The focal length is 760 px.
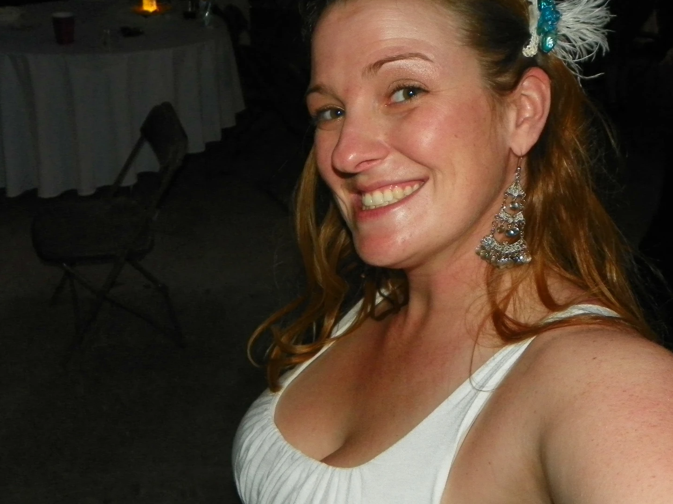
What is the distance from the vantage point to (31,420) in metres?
3.06

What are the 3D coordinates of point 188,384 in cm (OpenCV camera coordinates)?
(-65, 58, 333)

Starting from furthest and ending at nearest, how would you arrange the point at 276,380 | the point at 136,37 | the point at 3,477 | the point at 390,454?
the point at 136,37
the point at 3,477
the point at 276,380
the point at 390,454

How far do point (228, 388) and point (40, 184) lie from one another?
2066 mm

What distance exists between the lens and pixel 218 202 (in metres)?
5.08

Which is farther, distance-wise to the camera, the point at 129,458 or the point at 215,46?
the point at 215,46

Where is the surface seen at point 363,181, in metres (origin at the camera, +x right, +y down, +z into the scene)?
(0.04, -0.11, 1.16)

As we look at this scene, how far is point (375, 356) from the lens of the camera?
132 cm

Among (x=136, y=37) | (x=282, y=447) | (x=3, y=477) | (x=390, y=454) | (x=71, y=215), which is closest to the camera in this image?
(x=390, y=454)

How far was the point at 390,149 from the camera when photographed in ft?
3.68

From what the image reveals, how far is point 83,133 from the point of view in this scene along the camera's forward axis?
452 centimetres

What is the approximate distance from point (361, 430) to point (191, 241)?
3549 mm

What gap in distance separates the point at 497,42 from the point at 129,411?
2.48 metres

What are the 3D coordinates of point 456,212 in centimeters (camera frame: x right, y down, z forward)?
(18, -6, 111)

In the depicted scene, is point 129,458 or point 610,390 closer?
point 610,390

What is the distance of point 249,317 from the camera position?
12.6 feet

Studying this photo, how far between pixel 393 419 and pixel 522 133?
483mm

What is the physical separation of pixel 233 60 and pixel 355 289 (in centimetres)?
384

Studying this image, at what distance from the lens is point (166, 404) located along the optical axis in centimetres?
320

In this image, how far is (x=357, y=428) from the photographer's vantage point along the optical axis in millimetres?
1154

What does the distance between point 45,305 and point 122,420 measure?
1038mm

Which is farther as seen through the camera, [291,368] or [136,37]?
[136,37]

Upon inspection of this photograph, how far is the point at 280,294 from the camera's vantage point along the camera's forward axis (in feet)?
13.5
